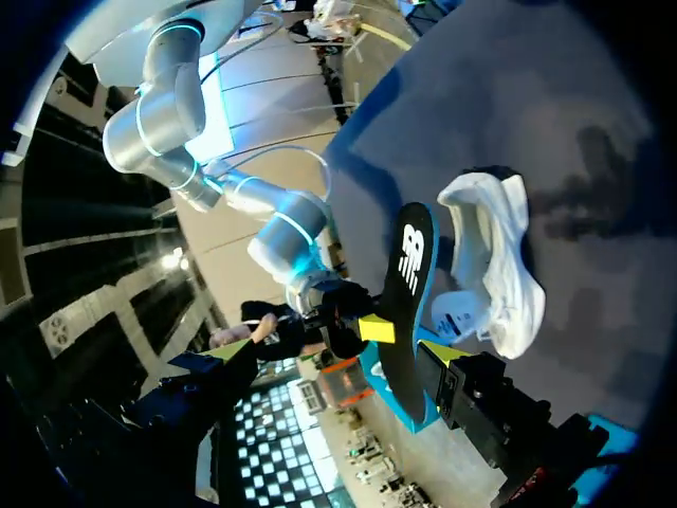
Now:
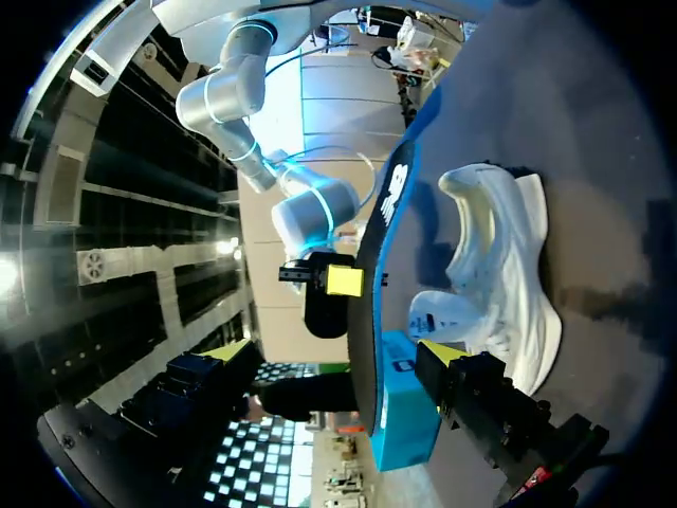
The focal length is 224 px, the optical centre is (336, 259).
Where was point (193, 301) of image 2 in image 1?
[157, 326]
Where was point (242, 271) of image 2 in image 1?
[193, 278]
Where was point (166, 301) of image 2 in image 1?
[133, 337]
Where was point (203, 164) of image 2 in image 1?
[129, 184]
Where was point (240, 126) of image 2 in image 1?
[181, 151]
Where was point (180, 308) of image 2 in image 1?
[148, 339]
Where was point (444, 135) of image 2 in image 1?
[406, 124]
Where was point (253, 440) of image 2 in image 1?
[264, 442]
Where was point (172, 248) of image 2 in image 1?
[122, 280]
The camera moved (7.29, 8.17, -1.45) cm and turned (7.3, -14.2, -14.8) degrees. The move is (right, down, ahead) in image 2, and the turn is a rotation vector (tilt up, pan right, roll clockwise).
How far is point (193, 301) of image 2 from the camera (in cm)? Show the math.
Same point in image 1: (157, 326)
Lens distortion: too large to triangulate
Estimated depth ≈ 483.7 cm
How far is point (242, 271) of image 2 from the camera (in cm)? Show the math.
Same point in image 1: (193, 278)
Lens distortion: too large to triangulate
Estimated depth ≈ 650.4 cm
